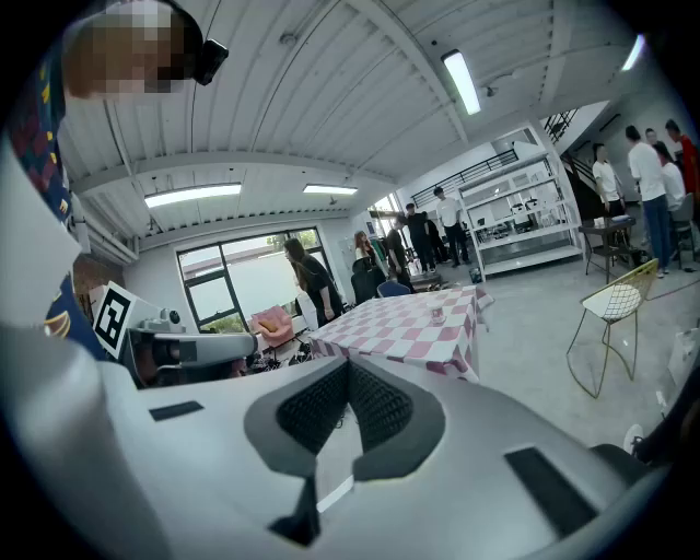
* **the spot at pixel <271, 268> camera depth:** 3.75 metres
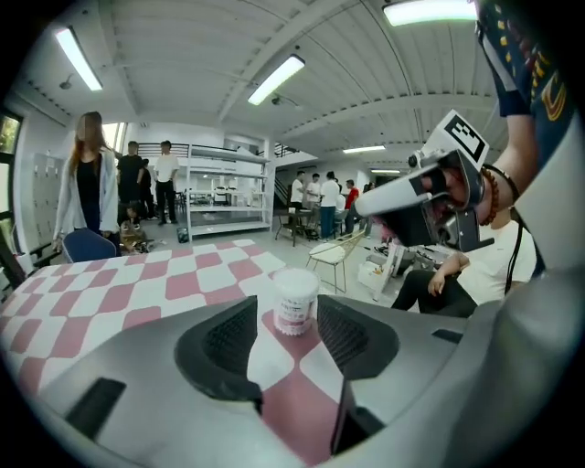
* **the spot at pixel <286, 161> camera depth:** 5.73 metres
